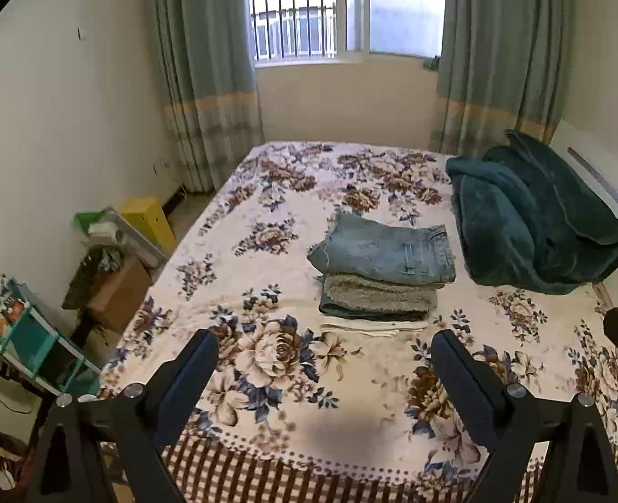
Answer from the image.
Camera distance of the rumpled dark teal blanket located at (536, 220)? Depth: 32.8 inches.
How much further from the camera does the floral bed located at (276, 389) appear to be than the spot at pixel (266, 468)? About 6.4 inches further away.
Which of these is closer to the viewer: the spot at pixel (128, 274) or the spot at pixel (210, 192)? Closer: the spot at pixel (128, 274)
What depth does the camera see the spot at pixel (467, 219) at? Roughly 39.3 inches from the viewpoint.
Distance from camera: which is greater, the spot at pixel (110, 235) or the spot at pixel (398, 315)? The spot at pixel (110, 235) sits farther back.
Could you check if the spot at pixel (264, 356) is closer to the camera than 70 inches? yes
